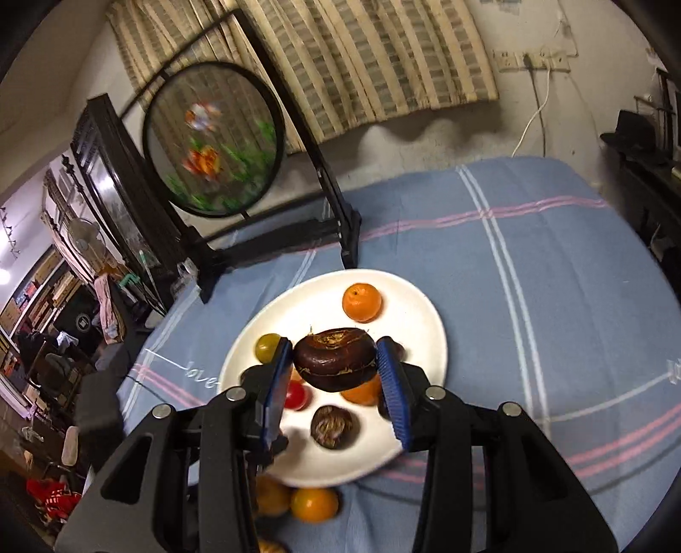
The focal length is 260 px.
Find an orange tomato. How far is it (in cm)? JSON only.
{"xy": [362, 302], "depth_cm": 28.4}
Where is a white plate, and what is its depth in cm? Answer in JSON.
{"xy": [410, 319], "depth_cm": 26.2}
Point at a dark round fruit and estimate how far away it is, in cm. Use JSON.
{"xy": [334, 429], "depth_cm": 19.2}
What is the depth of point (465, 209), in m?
0.355
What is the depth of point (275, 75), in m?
0.273
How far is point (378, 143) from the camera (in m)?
0.908
